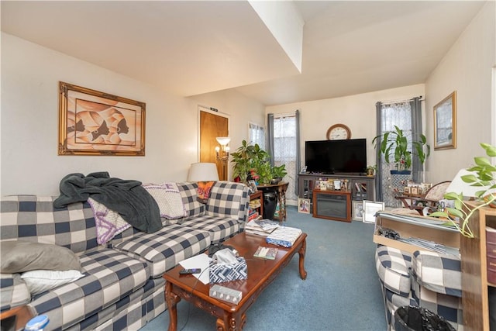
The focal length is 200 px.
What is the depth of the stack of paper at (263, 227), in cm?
206.6
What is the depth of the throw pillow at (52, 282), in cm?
112.4
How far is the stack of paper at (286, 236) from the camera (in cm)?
187.6
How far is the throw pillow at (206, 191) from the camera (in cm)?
282.2
